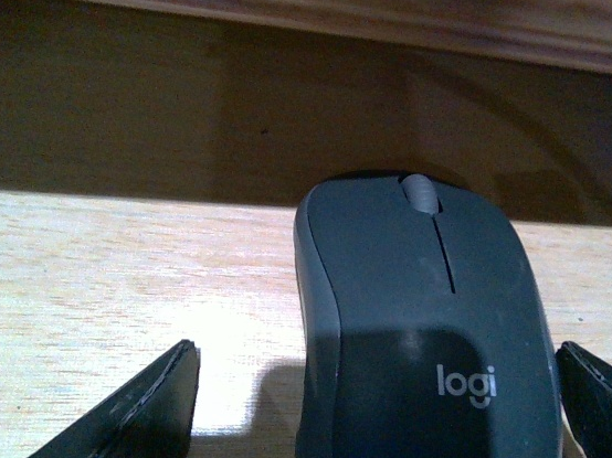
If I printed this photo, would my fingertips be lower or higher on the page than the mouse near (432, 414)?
higher
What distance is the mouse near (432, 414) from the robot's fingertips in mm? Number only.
21
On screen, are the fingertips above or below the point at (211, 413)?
above
